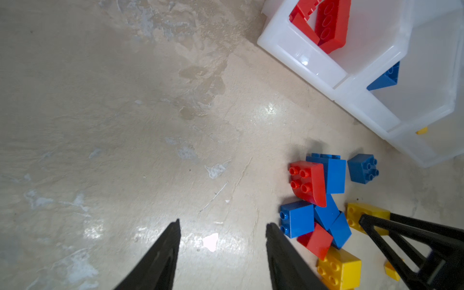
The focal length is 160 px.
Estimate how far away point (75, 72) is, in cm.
12.9
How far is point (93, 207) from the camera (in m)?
0.133
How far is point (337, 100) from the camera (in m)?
0.198
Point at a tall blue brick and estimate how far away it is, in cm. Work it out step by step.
Pixel: (297, 213)
Endpoints: (280, 220), (313, 218)
Size in pixels = sqrt((313 - 280)^2 + (220 - 218)^2) = 33 px
Real size ≈ 4.3 cm
Depth = focal length * real size / size in pixels = 160 * 4.3 / 33 = 20.8 cm
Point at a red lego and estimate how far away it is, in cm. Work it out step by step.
Pixel: (316, 241)
Endpoints: (309, 250), (325, 230)
Size in pixels = sqrt((325 - 309)^2 + (250 - 230)^2) = 26 px
Real size ≈ 3.2 cm
Depth = focal length * real size / size in pixels = 160 * 3.2 / 26 = 19.7 cm
